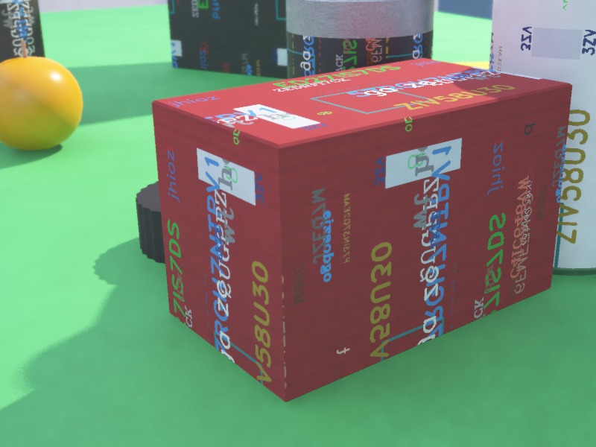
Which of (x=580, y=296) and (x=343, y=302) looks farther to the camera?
(x=580, y=296)

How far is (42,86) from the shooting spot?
1.550ft

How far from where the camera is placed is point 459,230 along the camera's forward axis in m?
0.262

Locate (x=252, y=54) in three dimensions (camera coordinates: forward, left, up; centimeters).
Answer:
(71.8, 4.1, 15.3)

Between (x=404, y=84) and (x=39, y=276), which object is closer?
(x=404, y=84)

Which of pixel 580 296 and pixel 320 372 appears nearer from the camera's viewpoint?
pixel 320 372

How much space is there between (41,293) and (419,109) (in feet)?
0.540

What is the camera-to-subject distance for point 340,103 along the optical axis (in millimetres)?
253

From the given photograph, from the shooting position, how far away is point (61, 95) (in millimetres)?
480

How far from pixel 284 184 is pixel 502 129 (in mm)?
88

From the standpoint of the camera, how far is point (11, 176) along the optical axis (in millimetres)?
453

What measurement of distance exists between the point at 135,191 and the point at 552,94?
0.765 feet

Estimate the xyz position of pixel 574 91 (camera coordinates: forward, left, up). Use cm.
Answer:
(28.6, -10.0, 4.8)

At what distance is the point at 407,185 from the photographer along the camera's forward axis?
0.790 feet

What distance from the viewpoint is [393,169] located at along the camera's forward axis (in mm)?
235

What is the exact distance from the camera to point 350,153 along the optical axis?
0.223 m

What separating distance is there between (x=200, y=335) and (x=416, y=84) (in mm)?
115
